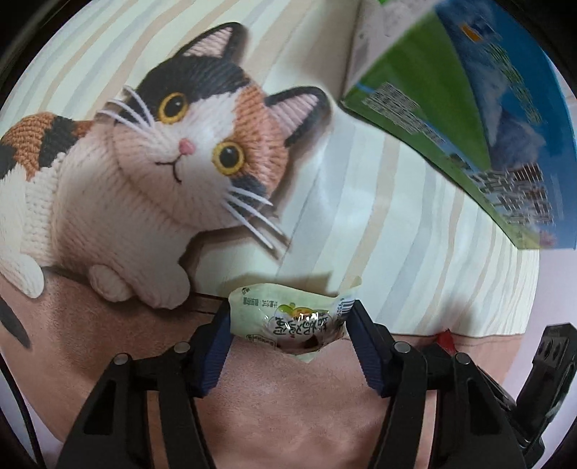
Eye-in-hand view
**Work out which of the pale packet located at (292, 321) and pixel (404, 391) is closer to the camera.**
pixel (404, 391)

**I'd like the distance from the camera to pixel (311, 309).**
0.103 metres

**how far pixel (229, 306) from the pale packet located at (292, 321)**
0.031 metres

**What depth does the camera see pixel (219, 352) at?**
0.082 metres

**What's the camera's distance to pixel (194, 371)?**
0.062 metres

